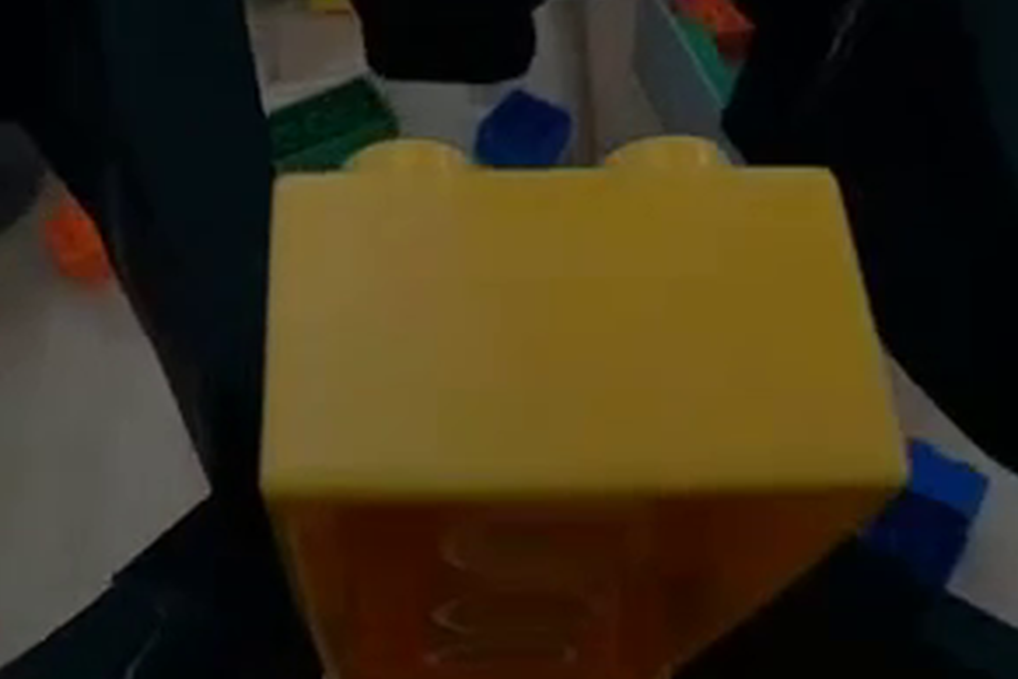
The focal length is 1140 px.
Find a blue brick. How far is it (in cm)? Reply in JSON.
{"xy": [526, 127], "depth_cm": 51.8}
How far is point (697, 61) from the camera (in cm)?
50.3
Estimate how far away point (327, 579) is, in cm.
6.7
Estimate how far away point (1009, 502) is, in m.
0.430
